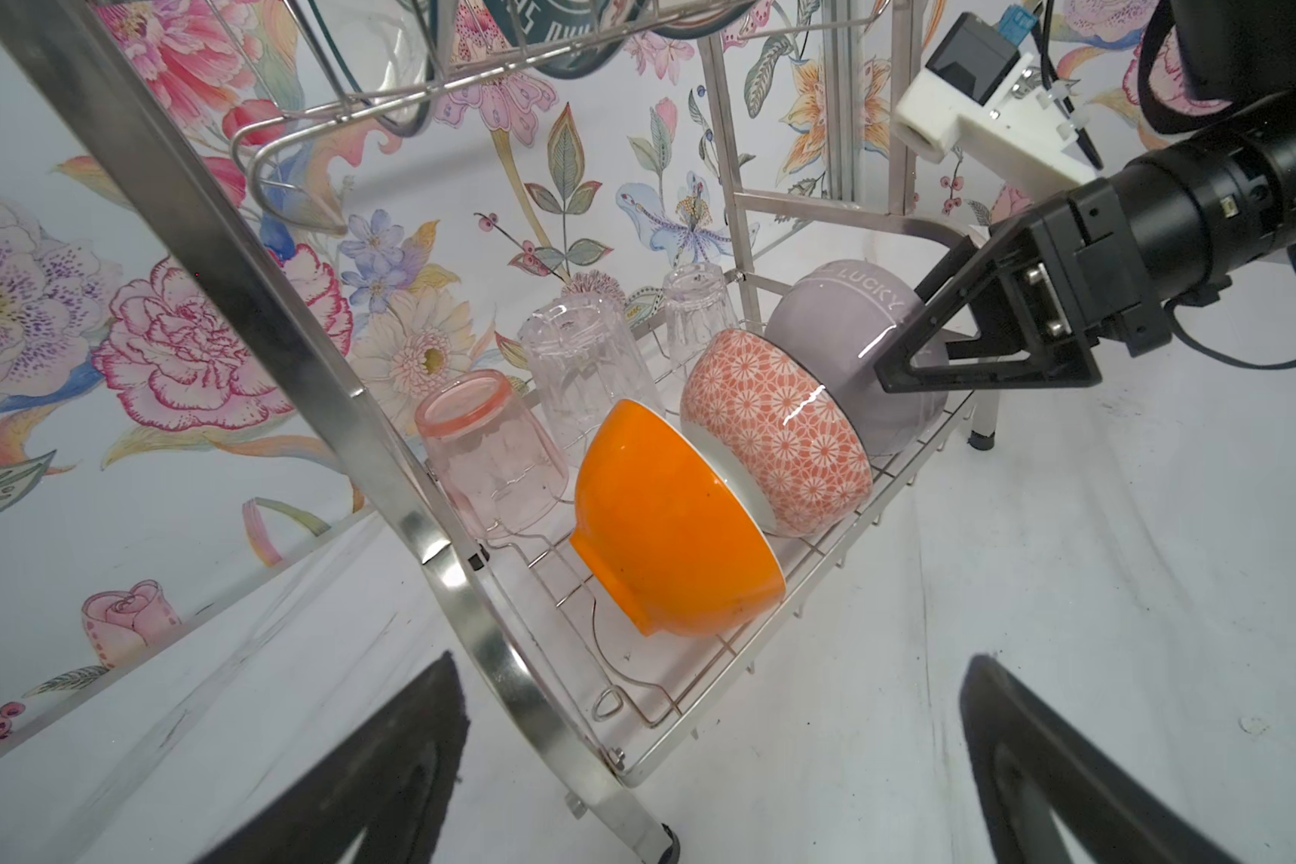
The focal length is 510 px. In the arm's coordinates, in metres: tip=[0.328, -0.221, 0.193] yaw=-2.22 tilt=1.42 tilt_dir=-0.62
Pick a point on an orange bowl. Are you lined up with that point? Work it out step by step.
Orange bowl: at (668, 538)
Spot straight below the gripper: below the image
Error right in the image ≈ -0.030 m
Error up in the image ≈ 0.095 m
Image right, in the arm's axes = (cos(yaw), sin(yaw)) = (cos(-2.22), sin(-2.22)) = (-0.605, -0.797)
Image up, in the arm's axes = (-sin(yaw), cos(yaw)) = (0.797, -0.605)
Move = error right × image right + error up × image up = -0.030 × (-0.605, -0.797) + 0.095 × (0.797, -0.605) = (0.094, -0.034) m
New position = tip + move = (0.328, -0.221) + (0.094, -0.034) = (0.422, -0.255) m
Length of the move = √(0.094² + (-0.034)²) = 0.100 m
Lined up (within 0.02 m)? 0.100 ≥ 0.02, so no
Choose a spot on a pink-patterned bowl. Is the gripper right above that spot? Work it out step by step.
Pink-patterned bowl: at (753, 397)
Spot straight below the gripper: below the image
Error right in the image ≈ 0.014 m
Error up in the image ≈ 0.147 m
Image right, in the arm's axes = (cos(yaw), sin(yaw)) = (cos(-2.22), sin(-2.22)) = (-0.605, -0.797)
Image up, in the arm's axes = (-sin(yaw), cos(yaw)) = (0.797, -0.605)
Move = error right × image right + error up × image up = 0.014 × (-0.605, -0.797) + 0.147 × (0.797, -0.605) = (0.109, -0.100) m
New position = tip + move = (0.328, -0.221) + (0.109, -0.100) = (0.437, -0.321) m
Length of the move = √(0.109² + (-0.100)²) = 0.148 m
Lined up (within 0.02 m)? 0.148 ≥ 0.02, so no
